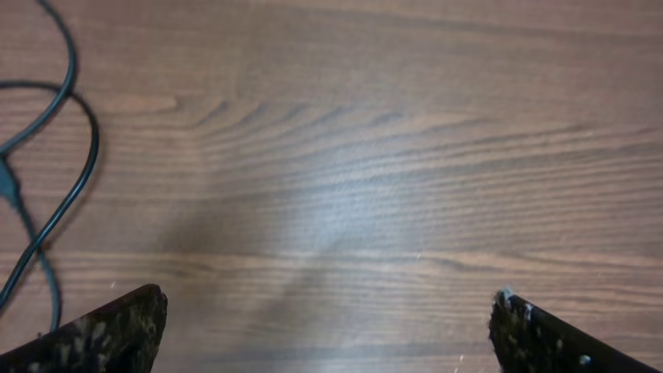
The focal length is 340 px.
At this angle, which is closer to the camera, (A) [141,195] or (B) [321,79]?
(A) [141,195]

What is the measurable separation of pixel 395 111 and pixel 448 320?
0.590 feet

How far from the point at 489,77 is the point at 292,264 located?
0.798ft

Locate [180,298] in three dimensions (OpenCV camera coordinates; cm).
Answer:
(-11.2, 8.2, 24.8)

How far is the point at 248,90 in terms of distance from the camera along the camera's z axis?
27.5 cm

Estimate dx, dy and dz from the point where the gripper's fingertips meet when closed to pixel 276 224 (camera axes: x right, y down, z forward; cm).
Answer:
(-4.3, -0.5, 16.9)

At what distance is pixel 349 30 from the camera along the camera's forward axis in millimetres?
296

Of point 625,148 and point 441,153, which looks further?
point 625,148

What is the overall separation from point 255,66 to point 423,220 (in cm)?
18.9

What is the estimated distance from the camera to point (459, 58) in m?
0.31

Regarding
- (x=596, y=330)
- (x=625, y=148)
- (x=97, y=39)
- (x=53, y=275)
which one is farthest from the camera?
(x=625, y=148)

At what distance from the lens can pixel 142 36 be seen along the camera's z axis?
0.885ft

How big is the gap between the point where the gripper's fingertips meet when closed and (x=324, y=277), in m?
0.17

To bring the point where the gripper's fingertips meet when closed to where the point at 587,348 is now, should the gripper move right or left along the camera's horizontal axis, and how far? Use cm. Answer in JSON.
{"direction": "right", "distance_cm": 4.9}

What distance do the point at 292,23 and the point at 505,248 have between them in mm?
266

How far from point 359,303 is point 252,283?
0.280 ft

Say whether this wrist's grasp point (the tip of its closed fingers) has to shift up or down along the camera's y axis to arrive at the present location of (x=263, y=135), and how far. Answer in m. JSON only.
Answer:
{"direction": "up", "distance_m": 0.076}

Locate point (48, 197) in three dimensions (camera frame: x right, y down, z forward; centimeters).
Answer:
(-20.9, 0.7, 24.4)

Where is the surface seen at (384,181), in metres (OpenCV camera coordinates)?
(0.043, -0.005, 0.281)

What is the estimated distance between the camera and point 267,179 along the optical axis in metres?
0.27

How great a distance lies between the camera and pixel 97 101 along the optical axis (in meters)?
0.26

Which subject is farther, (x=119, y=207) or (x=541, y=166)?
(x=541, y=166)

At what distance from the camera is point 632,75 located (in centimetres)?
33.1

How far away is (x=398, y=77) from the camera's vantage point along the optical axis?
29.6 cm

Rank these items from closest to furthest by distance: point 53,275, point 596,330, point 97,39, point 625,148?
point 53,275, point 97,39, point 596,330, point 625,148

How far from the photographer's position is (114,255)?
245 mm

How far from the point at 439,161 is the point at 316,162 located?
0.350 ft
